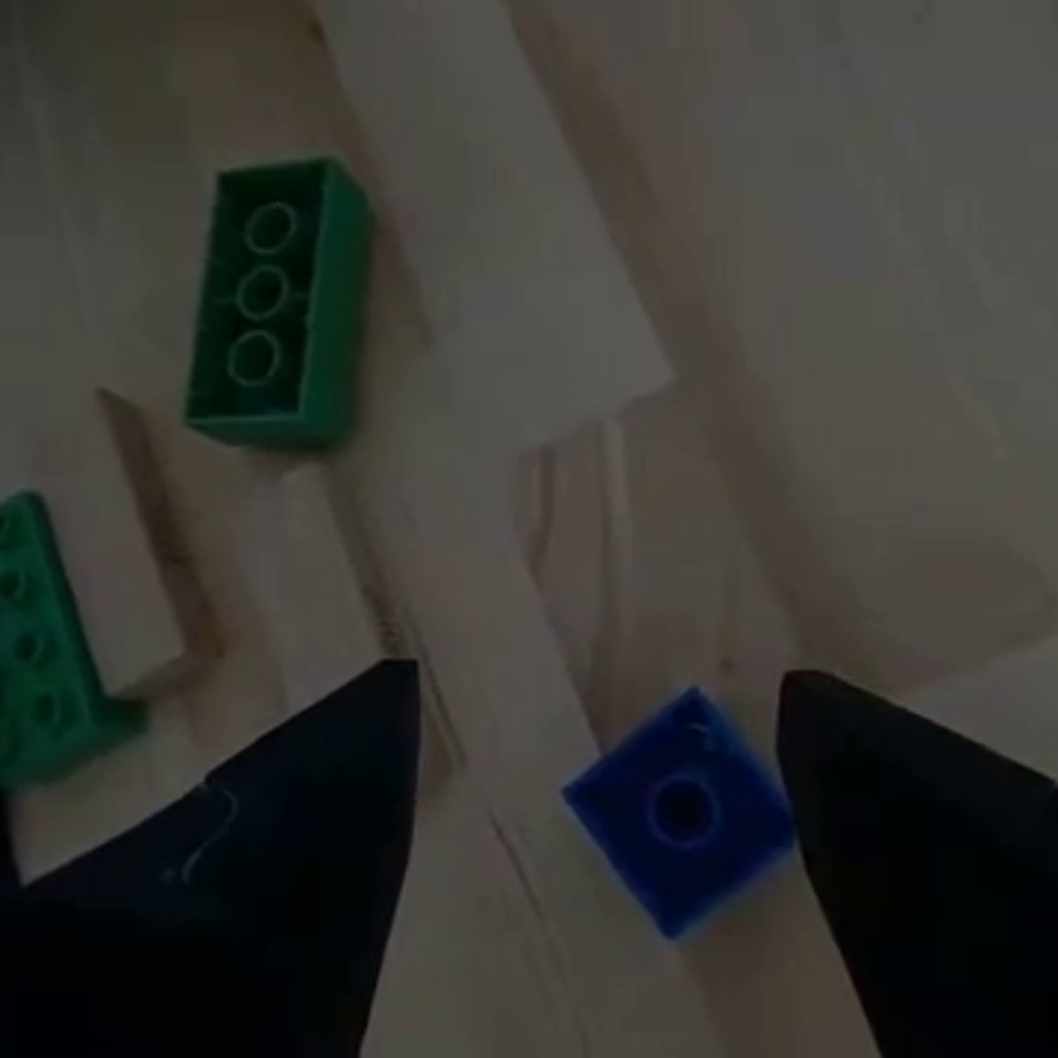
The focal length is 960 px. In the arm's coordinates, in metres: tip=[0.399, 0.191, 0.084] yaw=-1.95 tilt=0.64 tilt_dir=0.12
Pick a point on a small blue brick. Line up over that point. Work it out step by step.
Small blue brick: pixel (677, 803)
Going straight down, the gripper lands at: (709, 704)
Error right in the image ≈ -0.006 m
Error up in the image ≈ -0.017 m
Image right, in the arm's axes = (cos(yaw), sin(yaw)) = (cos(-1.95), sin(-1.95)) = (-0.370, -0.929)
Image up, in the arm's axes = (-sin(yaw), cos(yaw)) = (0.929, -0.370)
Move = error right × image right + error up × image up = -0.006 × (-0.370, -0.929) + (-0.017) × (0.929, -0.370) = (-0.014, 0.012) m
Target = tip + move = (0.399, 0.191) + (-0.014, 0.012) = (0.385, 0.203) m
Distance to move = √((-0.014)² + 0.012²) = 0.018 m
Lined up before the move (within 0.02 m)? 0.018 < 0.02, so yes
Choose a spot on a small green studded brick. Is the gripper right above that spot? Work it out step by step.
Small green studded brick: pixel (45, 718)
Going straight down, the gripper lands at: (709, 704)
Error right in the image ≈ -0.152 m
Error up in the image ≈ -0.003 m
Image right, in the arm's axes = (cos(yaw), sin(yaw)) = (cos(-1.95), sin(-1.95)) = (-0.370, -0.929)
Image up, in the arm's axes = (-sin(yaw), cos(yaw)) = (0.929, -0.370)
Move = error right × image right + error up × image up = -0.152 × (-0.370, -0.929) + (-0.003) × (0.929, -0.370) = (0.053, 0.142) m
Target = tip + move = (0.399, 0.191) + (0.053, 0.142) = (0.452, 0.333) m
Distance to move = √(0.053² + 0.142²) = 0.152 m
Lined up (within 0.02 m)? 0.152 ≥ 0.02, so no
